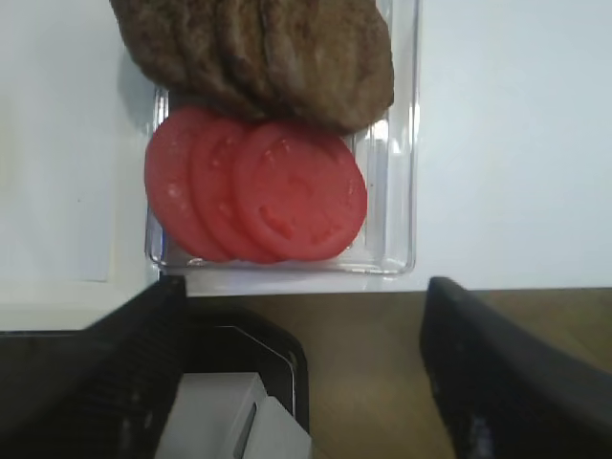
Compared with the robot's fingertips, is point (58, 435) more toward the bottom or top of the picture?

bottom

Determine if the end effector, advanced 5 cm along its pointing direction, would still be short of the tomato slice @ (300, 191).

yes

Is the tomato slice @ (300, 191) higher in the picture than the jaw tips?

yes

